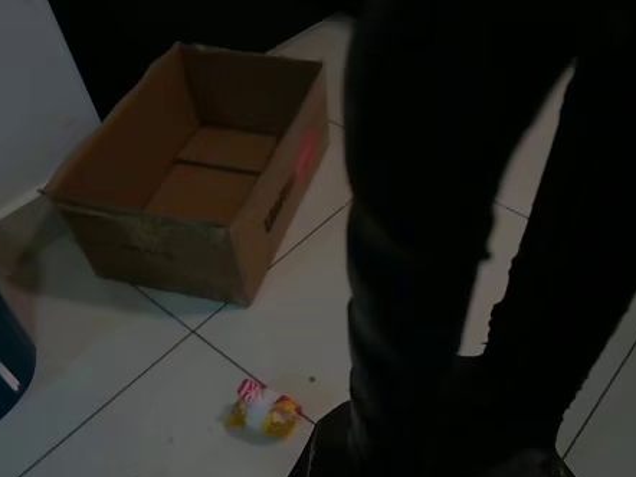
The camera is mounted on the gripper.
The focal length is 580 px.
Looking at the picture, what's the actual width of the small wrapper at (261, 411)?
Approximately 2.4 in.
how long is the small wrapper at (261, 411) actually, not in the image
Somewhere around 3.5 in.
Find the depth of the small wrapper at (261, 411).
Around 31.2 in.
